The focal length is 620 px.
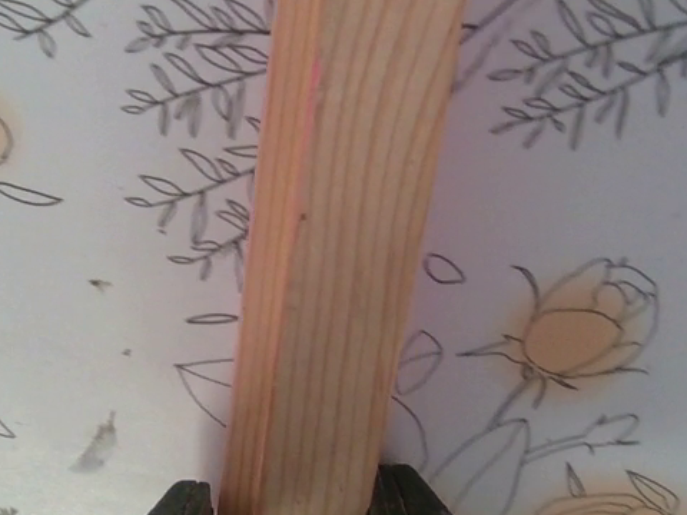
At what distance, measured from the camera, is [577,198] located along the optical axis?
87mm

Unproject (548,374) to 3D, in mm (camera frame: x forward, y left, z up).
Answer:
(92, -29, -17)

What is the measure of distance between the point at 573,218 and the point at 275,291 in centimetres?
4.2

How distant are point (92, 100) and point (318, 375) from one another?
0.162 feet

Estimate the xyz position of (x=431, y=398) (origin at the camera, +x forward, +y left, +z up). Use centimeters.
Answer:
(9.3, -1.3, -2.1)

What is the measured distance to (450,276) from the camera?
8.9cm

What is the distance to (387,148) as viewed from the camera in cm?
7.2

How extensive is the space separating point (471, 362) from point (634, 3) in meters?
0.051

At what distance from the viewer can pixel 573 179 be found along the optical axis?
87 mm

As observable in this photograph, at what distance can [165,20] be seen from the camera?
8.2 centimetres

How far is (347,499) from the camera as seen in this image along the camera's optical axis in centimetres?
7.9

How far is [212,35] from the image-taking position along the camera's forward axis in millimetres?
83

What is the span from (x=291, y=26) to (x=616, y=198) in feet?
0.159

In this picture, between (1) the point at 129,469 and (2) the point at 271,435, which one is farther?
(1) the point at 129,469

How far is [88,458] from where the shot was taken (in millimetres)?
95

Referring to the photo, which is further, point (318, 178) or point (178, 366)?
point (178, 366)

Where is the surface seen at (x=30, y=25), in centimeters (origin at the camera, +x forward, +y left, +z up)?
(8.2, 4.3, 3.2)

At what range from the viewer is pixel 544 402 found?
93 mm

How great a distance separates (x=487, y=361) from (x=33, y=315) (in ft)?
0.227

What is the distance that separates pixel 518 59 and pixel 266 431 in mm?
57
